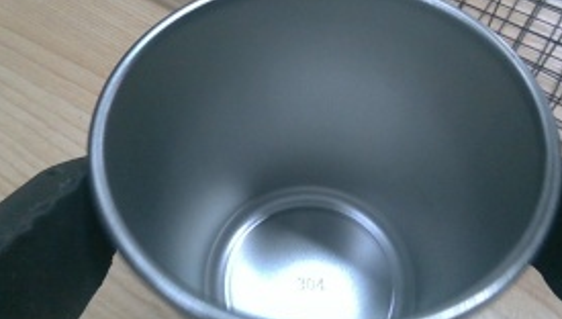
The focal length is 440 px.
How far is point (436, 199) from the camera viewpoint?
109 mm

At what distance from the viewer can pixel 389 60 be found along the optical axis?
0.334ft

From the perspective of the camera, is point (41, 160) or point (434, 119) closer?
point (434, 119)

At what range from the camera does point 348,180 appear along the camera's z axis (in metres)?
0.133

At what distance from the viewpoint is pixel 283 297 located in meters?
0.124

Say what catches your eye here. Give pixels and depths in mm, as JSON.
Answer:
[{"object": "cup", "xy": [323, 166], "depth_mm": 132}]

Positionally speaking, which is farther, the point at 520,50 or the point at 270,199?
the point at 520,50

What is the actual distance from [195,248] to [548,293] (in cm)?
13.1

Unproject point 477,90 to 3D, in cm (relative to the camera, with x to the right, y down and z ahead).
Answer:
(4.1, -1.4, 9.1)

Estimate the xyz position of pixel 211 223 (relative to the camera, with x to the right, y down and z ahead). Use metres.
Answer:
(-0.019, 0.018, 0.125)

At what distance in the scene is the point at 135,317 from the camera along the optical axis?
0.163 meters

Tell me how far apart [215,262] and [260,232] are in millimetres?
17

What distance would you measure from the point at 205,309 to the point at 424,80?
0.071 m

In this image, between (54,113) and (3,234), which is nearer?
(3,234)

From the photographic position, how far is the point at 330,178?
135 millimetres

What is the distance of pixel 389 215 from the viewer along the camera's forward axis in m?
0.129

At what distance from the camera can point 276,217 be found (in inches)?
5.46

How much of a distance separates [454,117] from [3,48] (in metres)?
0.255
